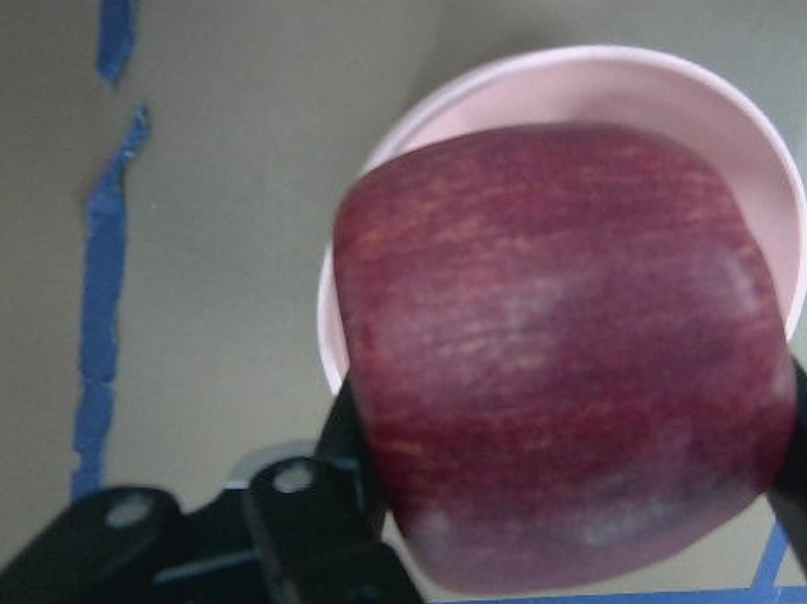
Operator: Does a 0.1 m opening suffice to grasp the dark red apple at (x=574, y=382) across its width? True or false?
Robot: true
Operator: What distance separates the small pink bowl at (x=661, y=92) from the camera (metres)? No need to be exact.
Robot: 0.22 m
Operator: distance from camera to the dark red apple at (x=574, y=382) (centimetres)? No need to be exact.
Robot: 12 cm
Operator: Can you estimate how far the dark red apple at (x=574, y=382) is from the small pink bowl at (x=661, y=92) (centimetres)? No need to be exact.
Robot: 12 cm
